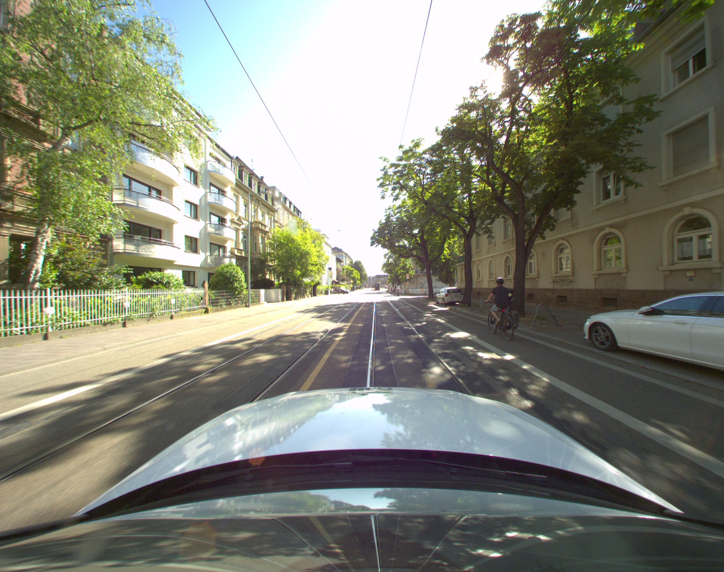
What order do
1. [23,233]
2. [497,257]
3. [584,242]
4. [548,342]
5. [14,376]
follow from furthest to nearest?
1. [497,257]
2. [584,242]
3. [23,233]
4. [548,342]
5. [14,376]

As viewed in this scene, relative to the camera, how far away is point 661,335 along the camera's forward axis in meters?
5.19

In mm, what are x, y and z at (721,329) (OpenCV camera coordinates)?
(5644, 715, 4316)

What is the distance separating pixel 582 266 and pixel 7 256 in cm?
2456

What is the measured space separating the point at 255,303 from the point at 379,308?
1032cm

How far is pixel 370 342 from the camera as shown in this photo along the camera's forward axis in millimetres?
7660

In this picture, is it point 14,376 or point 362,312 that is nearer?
point 14,376

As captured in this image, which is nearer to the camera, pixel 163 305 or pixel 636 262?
pixel 636 262

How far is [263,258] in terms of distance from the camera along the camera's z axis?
33153mm

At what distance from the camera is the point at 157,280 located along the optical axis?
53.8 feet

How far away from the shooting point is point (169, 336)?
29.0 feet

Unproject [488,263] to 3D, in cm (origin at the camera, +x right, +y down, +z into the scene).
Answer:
(1116, -191, 2500)

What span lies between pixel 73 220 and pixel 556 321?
1875cm

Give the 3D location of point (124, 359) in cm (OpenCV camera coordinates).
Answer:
(-532, 164, 596)

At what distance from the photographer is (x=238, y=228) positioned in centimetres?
3104

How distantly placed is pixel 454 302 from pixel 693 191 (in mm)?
13893

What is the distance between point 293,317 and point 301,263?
65.8ft

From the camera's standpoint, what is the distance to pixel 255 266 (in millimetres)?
30951

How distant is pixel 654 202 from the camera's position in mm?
10045

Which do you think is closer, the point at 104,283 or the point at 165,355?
the point at 165,355

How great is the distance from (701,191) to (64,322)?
67.5 feet

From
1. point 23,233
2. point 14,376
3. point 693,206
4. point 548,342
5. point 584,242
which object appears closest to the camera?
point 14,376

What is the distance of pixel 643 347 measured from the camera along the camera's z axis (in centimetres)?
553
